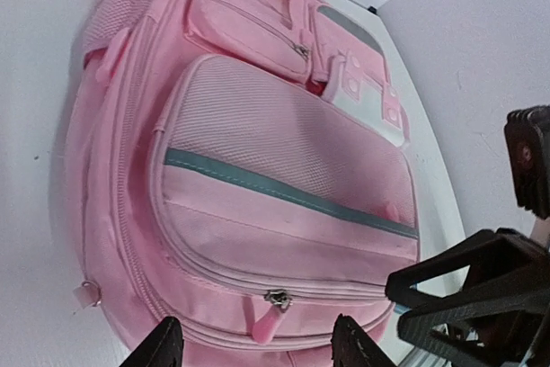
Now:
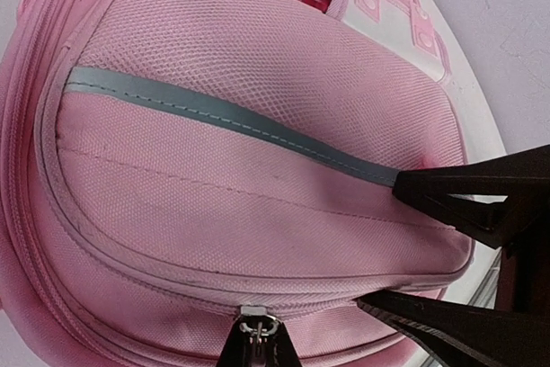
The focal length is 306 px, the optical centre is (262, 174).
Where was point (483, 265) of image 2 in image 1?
hidden
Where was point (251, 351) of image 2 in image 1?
on the gripper
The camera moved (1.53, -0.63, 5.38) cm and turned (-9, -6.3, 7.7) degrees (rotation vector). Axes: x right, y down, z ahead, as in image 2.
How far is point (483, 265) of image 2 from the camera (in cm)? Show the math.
Match in image 1: hidden, so can't triangulate
Depth by eye ≈ 36.8 cm
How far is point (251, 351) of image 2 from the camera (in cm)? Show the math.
Match in image 1: it moves with the camera, so can't triangulate
Depth by eye ≈ 7.3 cm
